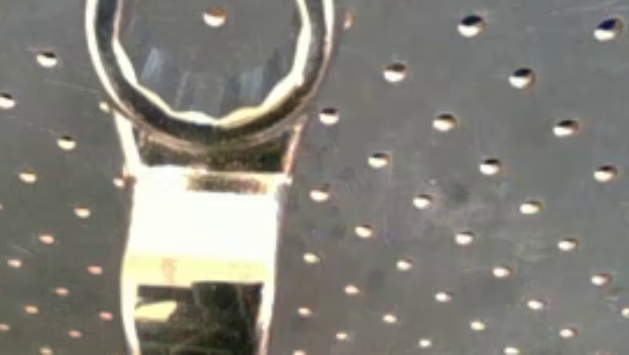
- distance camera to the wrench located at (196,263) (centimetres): 7
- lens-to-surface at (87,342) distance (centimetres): 25
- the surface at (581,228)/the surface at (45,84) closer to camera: surface at (45,84)
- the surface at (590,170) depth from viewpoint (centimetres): 19
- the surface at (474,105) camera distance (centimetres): 18
